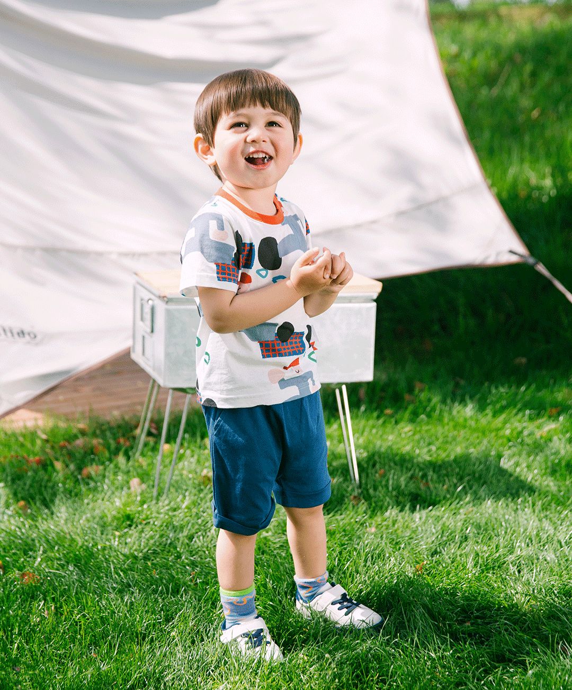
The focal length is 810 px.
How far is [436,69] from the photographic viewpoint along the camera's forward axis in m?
4.37

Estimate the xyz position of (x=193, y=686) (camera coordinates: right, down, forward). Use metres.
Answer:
(-0.24, 0.88, 2.08)

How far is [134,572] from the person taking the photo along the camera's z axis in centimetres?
260

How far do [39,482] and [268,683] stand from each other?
5.07ft

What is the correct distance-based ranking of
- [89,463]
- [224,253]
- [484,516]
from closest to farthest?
1. [224,253]
2. [484,516]
3. [89,463]

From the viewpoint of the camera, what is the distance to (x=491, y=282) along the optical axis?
5.23 meters

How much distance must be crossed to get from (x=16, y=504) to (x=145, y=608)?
36.8 inches

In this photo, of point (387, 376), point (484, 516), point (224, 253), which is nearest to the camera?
point (224, 253)

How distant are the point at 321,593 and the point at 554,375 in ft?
8.33

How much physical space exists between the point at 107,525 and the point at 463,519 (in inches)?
50.5

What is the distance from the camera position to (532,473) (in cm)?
329

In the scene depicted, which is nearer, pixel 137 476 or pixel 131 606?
pixel 131 606

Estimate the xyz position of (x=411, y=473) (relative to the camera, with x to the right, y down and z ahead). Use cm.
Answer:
(52, 53, 331)

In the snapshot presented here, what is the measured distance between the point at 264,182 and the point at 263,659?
124 cm

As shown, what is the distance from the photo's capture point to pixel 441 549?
272 cm

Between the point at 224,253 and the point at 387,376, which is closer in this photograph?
the point at 224,253

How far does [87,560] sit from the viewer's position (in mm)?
2664

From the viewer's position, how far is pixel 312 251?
6.24ft

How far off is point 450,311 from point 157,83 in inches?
94.0

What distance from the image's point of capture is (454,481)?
3.23m

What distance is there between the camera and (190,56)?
4.02m

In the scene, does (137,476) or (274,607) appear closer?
(274,607)

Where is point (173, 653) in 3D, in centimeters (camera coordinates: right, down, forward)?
(-30, 84, 220)
